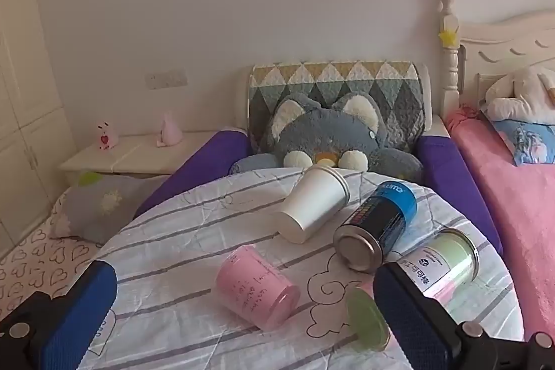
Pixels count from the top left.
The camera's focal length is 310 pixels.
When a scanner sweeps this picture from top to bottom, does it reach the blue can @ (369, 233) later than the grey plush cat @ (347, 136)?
yes
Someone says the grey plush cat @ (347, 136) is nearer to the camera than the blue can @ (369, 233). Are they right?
no
